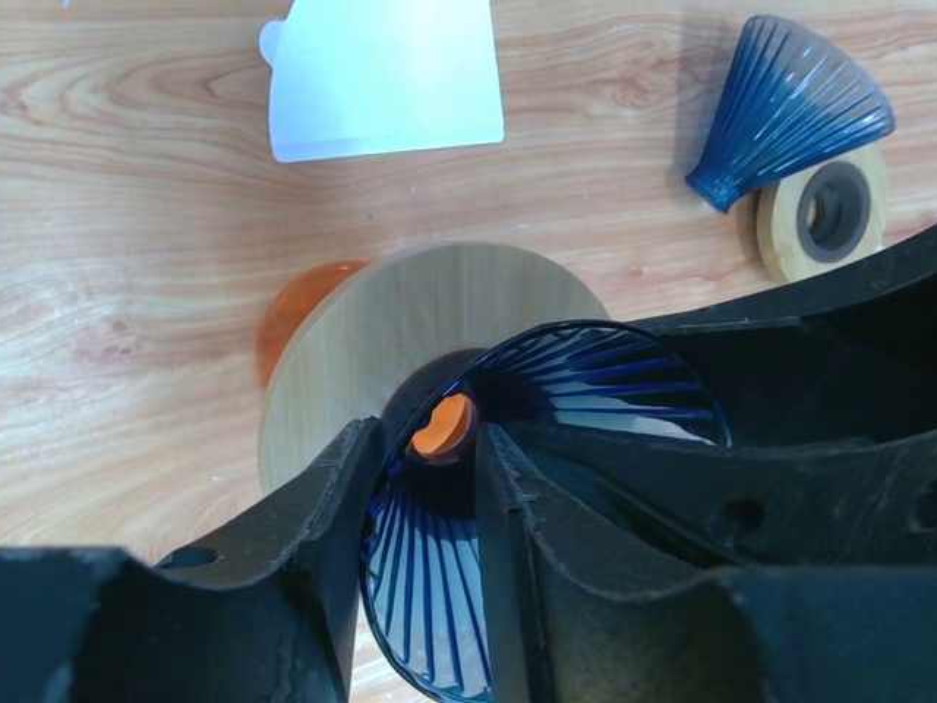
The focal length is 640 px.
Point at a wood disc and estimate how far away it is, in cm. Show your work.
Location: (442, 314)
Edges: (264, 407), (549, 260)
Apparent span = sqrt((549 - 264)^2 + (407 - 260)^2) = 321 px
True span: about 8.9 cm
Depth = focal length * true span / apparent span = 640 * 8.9 / 321 = 17.7 cm
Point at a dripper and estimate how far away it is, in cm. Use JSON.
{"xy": [589, 374], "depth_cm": 15.6}
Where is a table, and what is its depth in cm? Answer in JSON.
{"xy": [18, 220], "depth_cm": 25.1}
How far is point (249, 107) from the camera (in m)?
0.274
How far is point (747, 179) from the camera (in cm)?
34.0
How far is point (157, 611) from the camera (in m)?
0.035
